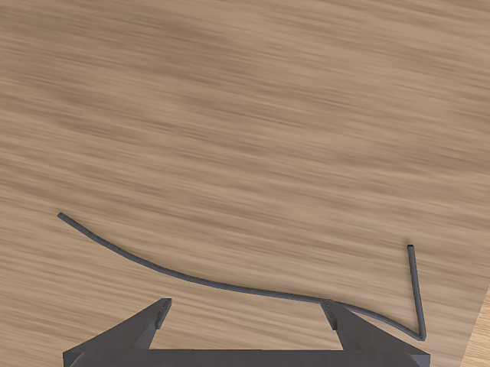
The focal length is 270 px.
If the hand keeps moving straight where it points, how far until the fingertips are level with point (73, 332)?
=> 8.7 cm
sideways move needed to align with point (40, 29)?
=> Left: 17.8 cm
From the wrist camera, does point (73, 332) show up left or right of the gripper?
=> Left
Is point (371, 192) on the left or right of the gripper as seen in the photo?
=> Right
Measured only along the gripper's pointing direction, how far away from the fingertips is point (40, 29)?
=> 8.2 cm
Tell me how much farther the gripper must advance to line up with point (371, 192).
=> 7.1 cm
